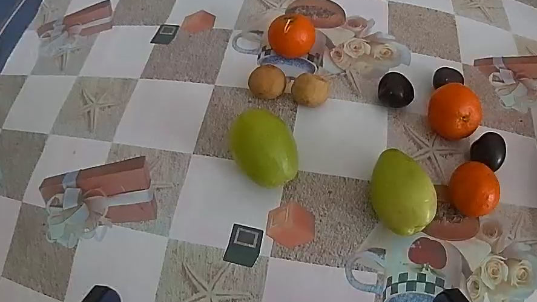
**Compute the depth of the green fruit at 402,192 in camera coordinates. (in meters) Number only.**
0.202

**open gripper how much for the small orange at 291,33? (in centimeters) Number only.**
3.5

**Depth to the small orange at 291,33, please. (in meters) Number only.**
0.260

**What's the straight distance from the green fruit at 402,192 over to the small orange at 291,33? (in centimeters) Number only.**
14.2

